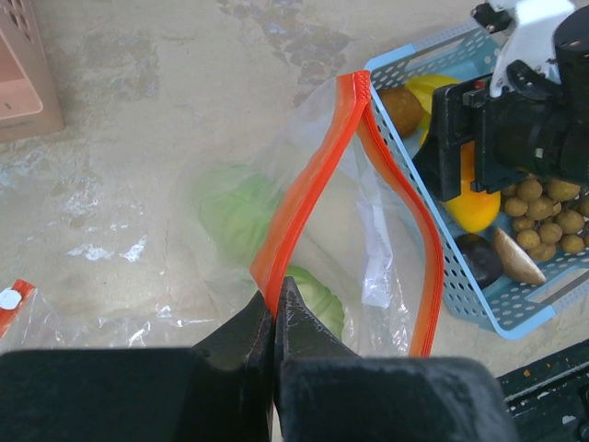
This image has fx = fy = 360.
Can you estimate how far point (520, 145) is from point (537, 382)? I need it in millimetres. Measured point to point, point (537, 382) and point (520, 145) are 308 millimetres apart.
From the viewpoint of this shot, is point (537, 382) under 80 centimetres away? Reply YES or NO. YES
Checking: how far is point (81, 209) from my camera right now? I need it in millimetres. Looking through the camera, point (81, 209) is about 352 millimetres away.
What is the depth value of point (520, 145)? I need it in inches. The range from the camera to point (520, 145) is 10.4 inches.
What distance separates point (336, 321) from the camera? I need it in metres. The range from the camera to point (336, 321) is 0.353 metres.
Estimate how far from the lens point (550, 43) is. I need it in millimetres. Point (550, 43) sits 258 millimetres from the camera.
